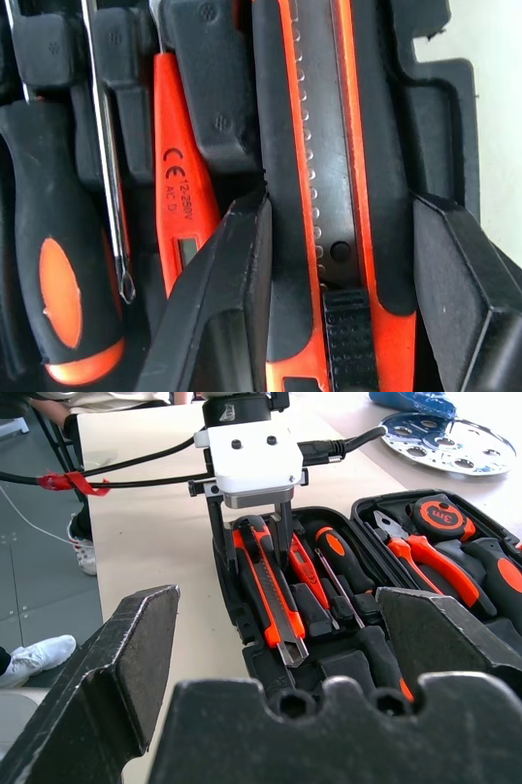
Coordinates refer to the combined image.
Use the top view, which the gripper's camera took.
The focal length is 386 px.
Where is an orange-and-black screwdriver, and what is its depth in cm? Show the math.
Position in the image: (57, 269)
Edge pixels: (31, 88), (87, 383)
Span in pixels = sqrt((87 - 31)**2 + (383 - 88)**2) = 300 px
Actual span ~ 8.3 cm
Depth = focal length * actual span / span in pixels = 386 * 8.3 / 300 = 10.7 cm
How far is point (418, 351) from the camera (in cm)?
9.2
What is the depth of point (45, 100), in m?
0.104
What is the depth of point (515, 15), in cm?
11.5
